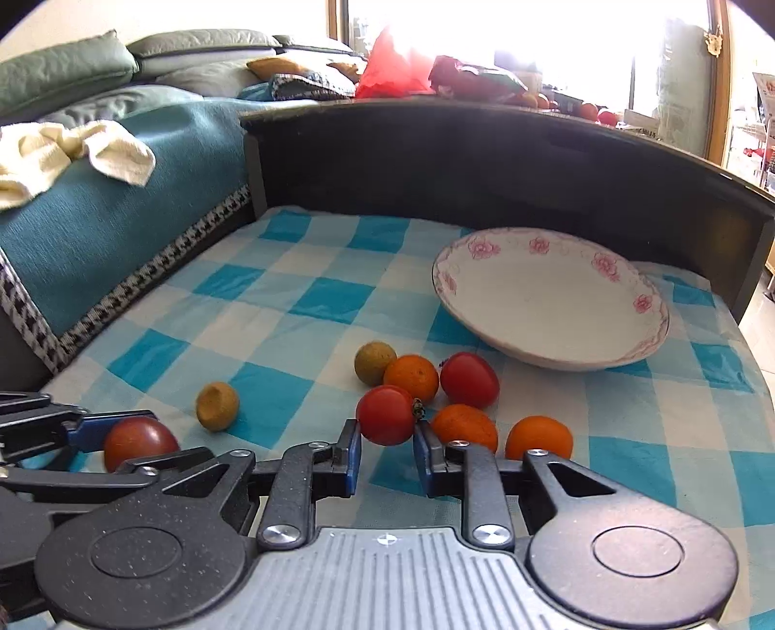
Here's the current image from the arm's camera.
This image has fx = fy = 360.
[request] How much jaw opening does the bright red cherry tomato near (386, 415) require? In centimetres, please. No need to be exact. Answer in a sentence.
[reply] The bright red cherry tomato near (386, 415) measures 2 cm across.
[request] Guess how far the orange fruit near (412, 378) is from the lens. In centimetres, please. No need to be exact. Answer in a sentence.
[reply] The estimated depth of the orange fruit near (412, 378) from the camera is 19 cm.
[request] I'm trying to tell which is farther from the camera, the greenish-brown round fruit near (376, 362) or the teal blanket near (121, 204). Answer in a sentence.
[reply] Between the greenish-brown round fruit near (376, 362) and the teal blanket near (121, 204), the greater distance from the camera belongs to the teal blanket.
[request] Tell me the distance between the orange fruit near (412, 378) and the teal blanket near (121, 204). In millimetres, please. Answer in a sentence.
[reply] The orange fruit near (412, 378) and the teal blanket near (121, 204) sit about 304 mm from each other.
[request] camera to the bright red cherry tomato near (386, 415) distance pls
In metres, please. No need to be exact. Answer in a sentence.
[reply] The z-distance from the camera to the bright red cherry tomato near (386, 415) is 0.13 m.
